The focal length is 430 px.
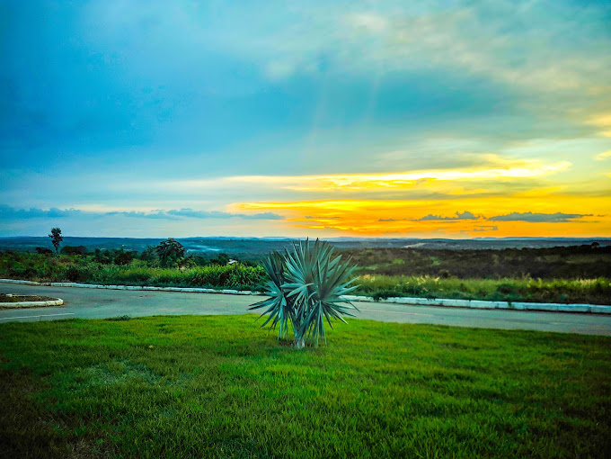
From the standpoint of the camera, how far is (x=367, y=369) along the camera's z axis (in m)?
6.57

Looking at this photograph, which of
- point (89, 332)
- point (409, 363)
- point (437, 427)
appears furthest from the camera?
point (89, 332)

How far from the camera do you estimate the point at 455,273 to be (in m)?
32.4

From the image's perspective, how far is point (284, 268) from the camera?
27.0 feet

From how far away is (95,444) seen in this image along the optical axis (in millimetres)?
4195

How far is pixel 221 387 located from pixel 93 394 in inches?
62.4

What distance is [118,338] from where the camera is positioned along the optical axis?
876 centimetres

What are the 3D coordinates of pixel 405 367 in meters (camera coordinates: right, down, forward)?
(1.55, 2.14, 6.63)

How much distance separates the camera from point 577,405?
5180mm

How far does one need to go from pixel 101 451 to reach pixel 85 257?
117 ft

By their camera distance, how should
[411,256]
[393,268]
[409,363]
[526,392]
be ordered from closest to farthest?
[526,392], [409,363], [393,268], [411,256]

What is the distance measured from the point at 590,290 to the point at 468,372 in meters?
13.4

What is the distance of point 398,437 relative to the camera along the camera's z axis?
424 centimetres

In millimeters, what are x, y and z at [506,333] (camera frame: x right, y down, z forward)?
(4583, 2369, 9773)

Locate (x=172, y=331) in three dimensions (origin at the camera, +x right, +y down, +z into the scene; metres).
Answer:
(-3.06, 2.34, 9.84)

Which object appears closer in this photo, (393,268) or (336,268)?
(336,268)

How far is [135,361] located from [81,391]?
1.52 m

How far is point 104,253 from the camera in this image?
3678cm

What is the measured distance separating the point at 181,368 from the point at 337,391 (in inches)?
102

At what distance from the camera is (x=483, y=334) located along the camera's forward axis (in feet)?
31.7

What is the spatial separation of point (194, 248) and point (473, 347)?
129 ft

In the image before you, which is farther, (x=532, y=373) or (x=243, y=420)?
(x=532, y=373)

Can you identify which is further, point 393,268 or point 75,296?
point 393,268
